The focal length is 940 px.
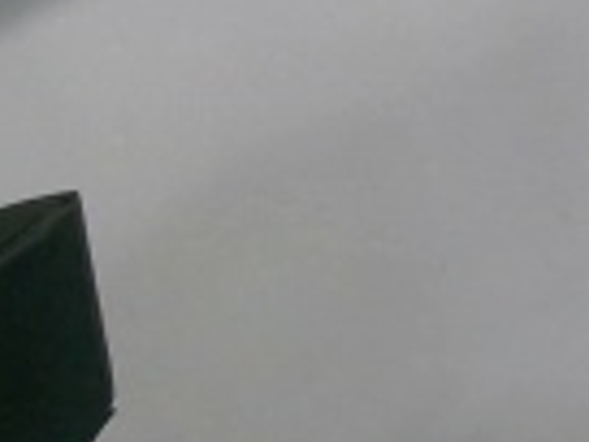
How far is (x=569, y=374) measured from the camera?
0.449ft

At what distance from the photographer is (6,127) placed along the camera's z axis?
184 mm

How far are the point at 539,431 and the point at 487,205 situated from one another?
4.1 centimetres

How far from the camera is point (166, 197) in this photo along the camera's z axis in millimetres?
169

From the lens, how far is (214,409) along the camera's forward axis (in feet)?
0.476

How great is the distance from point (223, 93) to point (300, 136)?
0.061ft

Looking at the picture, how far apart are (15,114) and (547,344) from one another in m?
0.107

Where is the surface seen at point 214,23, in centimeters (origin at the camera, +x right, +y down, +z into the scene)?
(-1.5, -3.8, 19.0)

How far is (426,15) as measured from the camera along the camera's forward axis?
7.17 inches

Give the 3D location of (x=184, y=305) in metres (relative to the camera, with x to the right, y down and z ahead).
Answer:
(-0.017, 0.014, 0.156)

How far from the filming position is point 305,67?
0.180 m

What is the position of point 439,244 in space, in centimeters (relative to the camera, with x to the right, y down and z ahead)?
(2.4, 0.4, 15.4)

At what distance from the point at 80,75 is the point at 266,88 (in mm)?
36

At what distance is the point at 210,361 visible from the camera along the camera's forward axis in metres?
0.150

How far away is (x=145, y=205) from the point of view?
169 millimetres

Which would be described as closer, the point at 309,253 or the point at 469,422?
the point at 469,422

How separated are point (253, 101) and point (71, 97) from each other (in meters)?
0.034

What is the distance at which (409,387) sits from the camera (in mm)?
141
